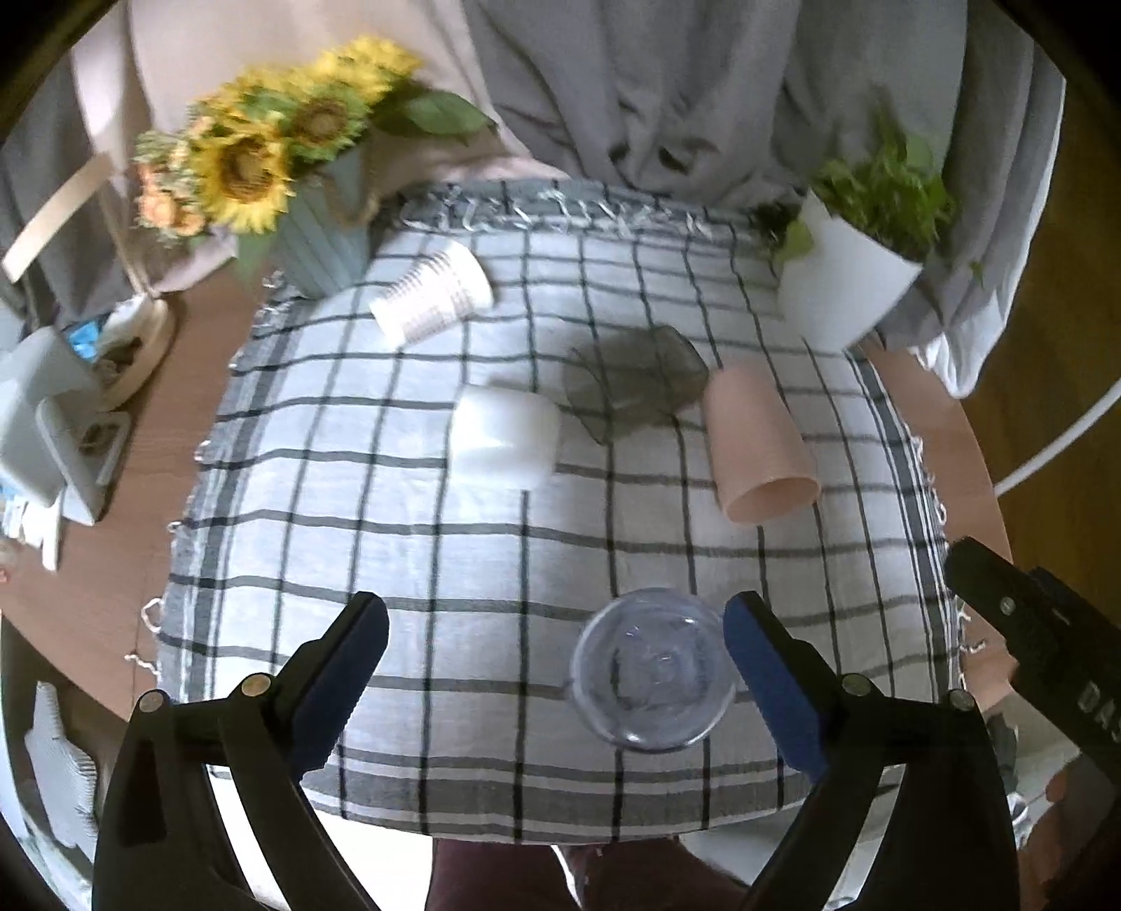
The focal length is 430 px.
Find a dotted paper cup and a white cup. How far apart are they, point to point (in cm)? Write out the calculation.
Dotted paper cup: pixel (445, 286), depth ≈ 32.6 cm
White cup: pixel (504, 441), depth ≈ 25.8 cm
Gap across the image ≈ 14.9 cm
Depth gap = 32.6 - 25.8 = 6.8 cm
Distance = √(gap across the image² + depth gap²) = √(14.9² + 6.8²) = 16.4 cm
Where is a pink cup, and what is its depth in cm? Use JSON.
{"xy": [764, 472], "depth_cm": 24.7}
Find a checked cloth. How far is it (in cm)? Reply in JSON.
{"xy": [324, 495], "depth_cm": 29.4}
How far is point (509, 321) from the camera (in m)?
0.381
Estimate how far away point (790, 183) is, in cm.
42.1
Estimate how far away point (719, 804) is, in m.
0.208
